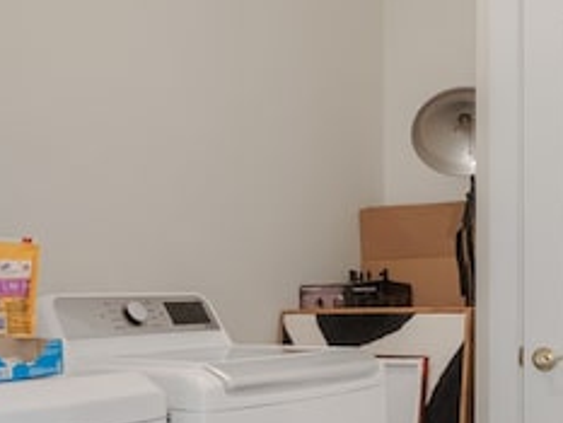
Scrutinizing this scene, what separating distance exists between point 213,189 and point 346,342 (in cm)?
72

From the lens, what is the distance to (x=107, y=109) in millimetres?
2479

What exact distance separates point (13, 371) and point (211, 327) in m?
0.95

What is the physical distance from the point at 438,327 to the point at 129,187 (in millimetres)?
1128

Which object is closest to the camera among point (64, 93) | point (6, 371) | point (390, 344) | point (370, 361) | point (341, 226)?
point (6, 371)

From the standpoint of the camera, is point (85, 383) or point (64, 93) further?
point (64, 93)

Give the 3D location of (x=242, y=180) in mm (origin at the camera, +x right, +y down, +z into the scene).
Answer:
(-142, -105, 2977)

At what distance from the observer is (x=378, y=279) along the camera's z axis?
319cm

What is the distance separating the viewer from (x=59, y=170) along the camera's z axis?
2310mm

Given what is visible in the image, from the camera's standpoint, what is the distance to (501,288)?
8.03 ft

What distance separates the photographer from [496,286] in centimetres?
246

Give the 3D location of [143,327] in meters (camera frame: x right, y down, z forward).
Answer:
(-0.35, 0.30, 2.07)

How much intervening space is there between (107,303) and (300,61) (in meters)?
1.57

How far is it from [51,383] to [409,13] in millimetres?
2752

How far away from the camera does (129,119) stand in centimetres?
255

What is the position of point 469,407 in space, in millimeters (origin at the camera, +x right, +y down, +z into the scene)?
(602, 634, 2674)

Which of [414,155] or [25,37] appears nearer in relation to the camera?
[25,37]

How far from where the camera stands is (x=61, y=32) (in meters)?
2.36

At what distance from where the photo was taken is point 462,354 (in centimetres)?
272

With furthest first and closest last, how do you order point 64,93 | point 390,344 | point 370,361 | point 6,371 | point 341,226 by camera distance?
point 341,226 > point 390,344 > point 64,93 > point 370,361 > point 6,371

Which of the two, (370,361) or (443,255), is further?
(443,255)

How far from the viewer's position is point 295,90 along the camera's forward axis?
326 centimetres

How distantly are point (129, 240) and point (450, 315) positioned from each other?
1.10m
